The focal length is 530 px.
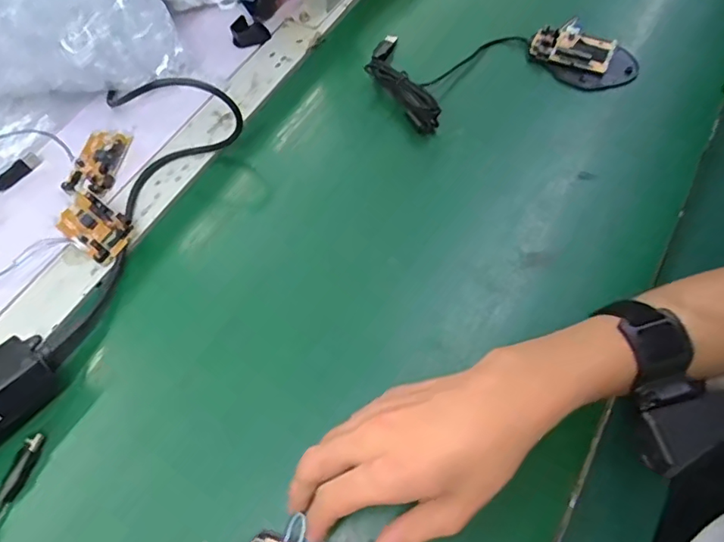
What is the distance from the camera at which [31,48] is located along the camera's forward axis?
0.48 metres

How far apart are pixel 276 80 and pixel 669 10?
633mm

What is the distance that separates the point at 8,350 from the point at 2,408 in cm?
4.6

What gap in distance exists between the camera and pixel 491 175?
479 mm

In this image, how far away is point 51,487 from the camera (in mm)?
389

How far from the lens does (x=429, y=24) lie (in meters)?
1.07

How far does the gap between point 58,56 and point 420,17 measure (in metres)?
0.77

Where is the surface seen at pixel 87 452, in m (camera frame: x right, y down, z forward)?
(-0.210, 0.139, 0.408)

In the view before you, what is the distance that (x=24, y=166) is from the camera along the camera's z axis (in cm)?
50.9

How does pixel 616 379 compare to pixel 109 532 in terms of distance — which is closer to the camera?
pixel 616 379

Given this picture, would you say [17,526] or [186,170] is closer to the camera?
[17,526]

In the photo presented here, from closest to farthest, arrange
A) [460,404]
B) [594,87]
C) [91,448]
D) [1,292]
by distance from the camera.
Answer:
1. [460,404]
2. [91,448]
3. [1,292]
4. [594,87]

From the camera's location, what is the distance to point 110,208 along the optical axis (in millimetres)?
477

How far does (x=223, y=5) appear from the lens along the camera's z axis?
619 mm

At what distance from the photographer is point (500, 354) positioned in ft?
1.06

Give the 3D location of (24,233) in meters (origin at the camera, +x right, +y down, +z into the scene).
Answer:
(-0.303, -0.034, 0.477)

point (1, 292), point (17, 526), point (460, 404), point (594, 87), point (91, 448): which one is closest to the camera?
point (460, 404)

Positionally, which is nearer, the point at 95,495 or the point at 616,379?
the point at 616,379

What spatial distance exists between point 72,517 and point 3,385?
10.8cm

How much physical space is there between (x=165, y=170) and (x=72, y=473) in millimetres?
271

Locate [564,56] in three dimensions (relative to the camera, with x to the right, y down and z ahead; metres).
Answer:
(0.202, -0.214, 0.527)

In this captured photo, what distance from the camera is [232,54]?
22.46 inches
